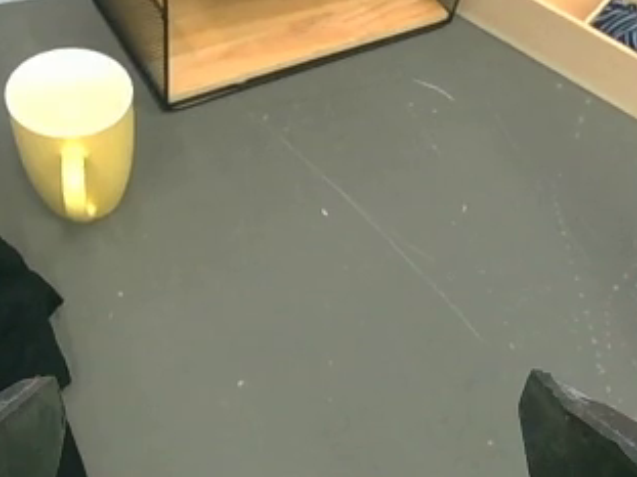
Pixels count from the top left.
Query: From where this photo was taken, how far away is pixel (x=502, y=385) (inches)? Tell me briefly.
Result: I'd estimate 21.7 inches.
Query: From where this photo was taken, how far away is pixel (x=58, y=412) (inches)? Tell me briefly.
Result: Looks like 5.7 inches.
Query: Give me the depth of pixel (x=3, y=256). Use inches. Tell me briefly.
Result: Pixel (x=3, y=256) sits about 19.2 inches away.
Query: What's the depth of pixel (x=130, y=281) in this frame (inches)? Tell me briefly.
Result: I'd estimate 21.9 inches.
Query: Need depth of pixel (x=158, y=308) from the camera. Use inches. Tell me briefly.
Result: Approximately 21.6 inches.
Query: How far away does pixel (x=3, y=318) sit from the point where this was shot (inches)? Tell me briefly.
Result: It's 18.6 inches away.
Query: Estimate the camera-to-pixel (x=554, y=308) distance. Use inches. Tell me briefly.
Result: About 23.5 inches.
